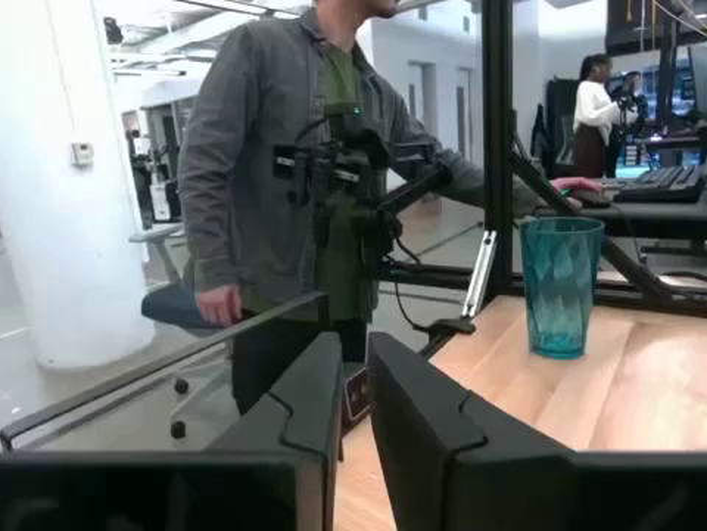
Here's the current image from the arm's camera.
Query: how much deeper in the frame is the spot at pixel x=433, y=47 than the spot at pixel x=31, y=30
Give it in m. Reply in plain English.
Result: The range offset of the spot at pixel x=433, y=47 beyond the spot at pixel x=31, y=30 is 3.17 m.
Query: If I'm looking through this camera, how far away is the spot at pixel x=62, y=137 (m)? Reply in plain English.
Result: Along the camera's viewing axis, the spot at pixel x=62, y=137 is 2.27 m out.
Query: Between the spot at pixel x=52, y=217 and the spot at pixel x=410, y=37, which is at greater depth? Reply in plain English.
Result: From the camera's viewpoint, the farther of the spot at pixel x=52, y=217 and the spot at pixel x=410, y=37 is the spot at pixel x=410, y=37.
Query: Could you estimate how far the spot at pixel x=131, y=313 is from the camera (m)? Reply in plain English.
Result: Measured from the camera, the spot at pixel x=131, y=313 is 2.65 m away.
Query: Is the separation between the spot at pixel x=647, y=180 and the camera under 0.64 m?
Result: no
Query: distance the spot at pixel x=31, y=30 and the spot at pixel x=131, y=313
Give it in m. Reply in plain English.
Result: The real-world distance between the spot at pixel x=31, y=30 and the spot at pixel x=131, y=313 is approximately 1.49 m.
